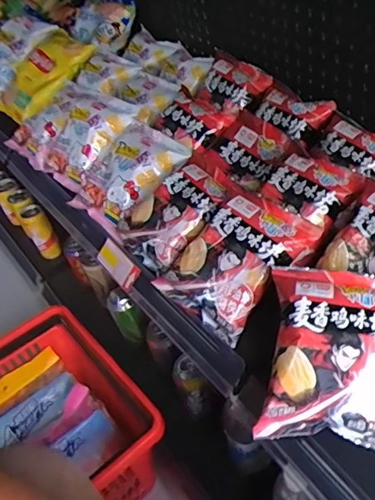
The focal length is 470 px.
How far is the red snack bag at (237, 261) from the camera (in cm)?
56.6
